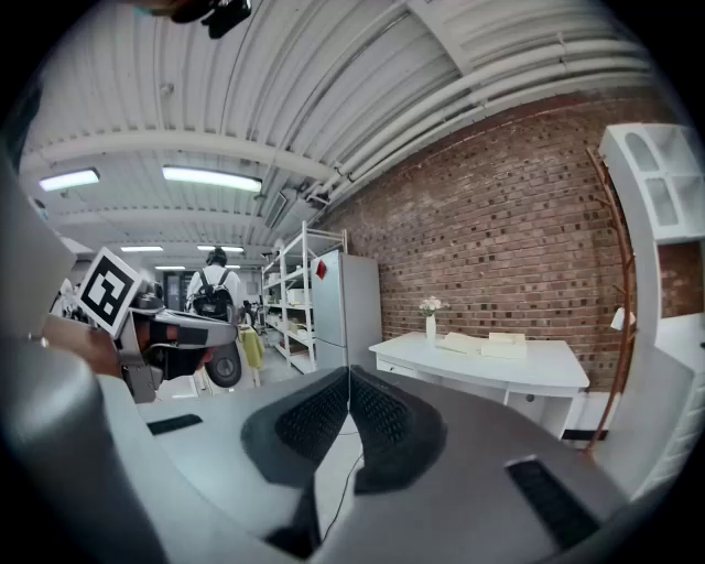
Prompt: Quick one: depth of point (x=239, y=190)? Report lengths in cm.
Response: 211 centimeters

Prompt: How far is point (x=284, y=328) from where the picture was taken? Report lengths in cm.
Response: 233 centimeters

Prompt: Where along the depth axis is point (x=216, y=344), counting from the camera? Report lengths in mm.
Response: 161 millimeters

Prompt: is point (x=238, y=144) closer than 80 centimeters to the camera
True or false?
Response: false

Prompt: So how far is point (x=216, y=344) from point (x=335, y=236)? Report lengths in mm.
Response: 2047 millimeters

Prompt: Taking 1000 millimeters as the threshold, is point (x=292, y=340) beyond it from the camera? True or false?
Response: true

